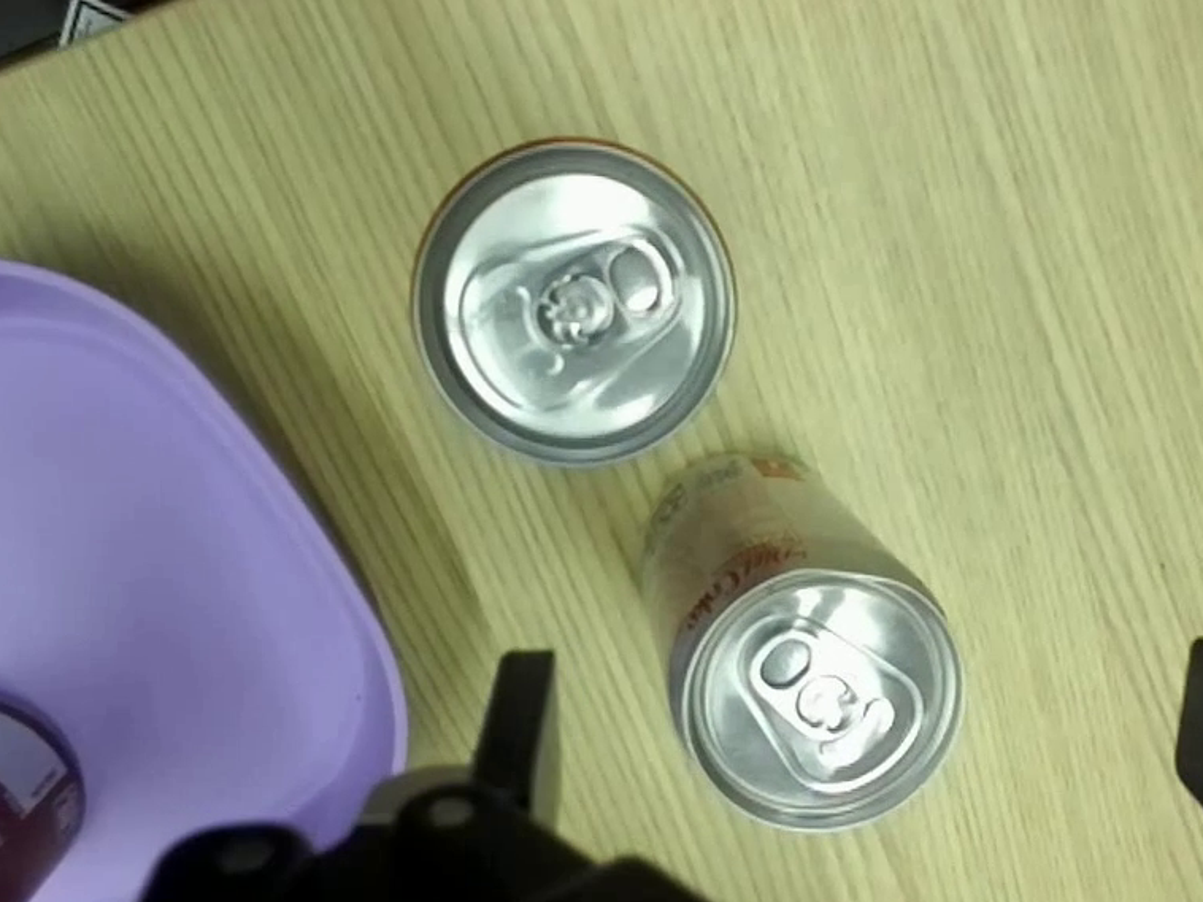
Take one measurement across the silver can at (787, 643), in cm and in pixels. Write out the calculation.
Actual size ≈ 5.3 cm
Edge pixels: (686, 745), (883, 548)
Size in pixels = sqrt((883 - 686)^2 + (745 - 548)^2) = 279 px
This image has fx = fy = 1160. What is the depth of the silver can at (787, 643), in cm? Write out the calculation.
Depth = focal length * actual size / size in pixels = 1160 * 5.3 / 279 = 22.0 cm
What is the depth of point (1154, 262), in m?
0.305
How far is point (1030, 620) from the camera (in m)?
0.329
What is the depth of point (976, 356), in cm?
30.8
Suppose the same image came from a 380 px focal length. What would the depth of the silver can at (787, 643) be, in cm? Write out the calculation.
Depth = focal length * actual size / size in pixels = 380 * 5.3 / 279 = 7.2 cm
